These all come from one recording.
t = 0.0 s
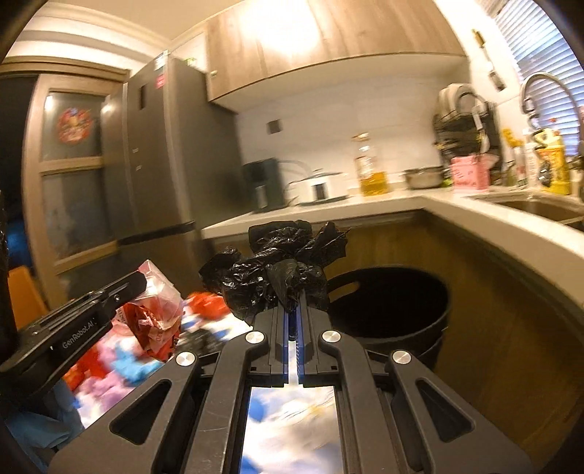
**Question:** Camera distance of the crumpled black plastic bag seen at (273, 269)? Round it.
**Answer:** Around 14 cm

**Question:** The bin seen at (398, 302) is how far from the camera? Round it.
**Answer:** Around 40 cm

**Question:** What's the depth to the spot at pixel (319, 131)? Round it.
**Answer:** Around 132 cm

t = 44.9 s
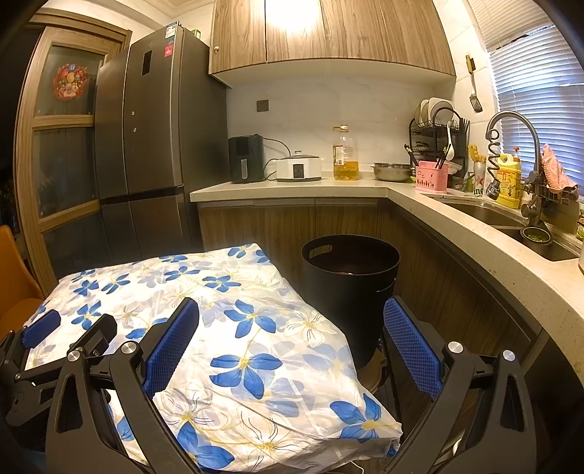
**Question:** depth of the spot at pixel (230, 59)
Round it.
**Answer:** Around 101 cm

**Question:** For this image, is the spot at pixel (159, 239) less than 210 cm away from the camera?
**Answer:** Yes

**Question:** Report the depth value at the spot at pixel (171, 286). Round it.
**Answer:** Around 49 cm

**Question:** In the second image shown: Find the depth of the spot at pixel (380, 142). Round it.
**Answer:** Around 139 cm

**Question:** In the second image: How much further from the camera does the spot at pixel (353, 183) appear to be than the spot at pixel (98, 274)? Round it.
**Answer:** Around 58 cm

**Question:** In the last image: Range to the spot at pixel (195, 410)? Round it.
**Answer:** Around 22 cm

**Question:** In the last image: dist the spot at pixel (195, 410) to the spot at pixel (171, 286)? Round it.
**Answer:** Around 33 cm

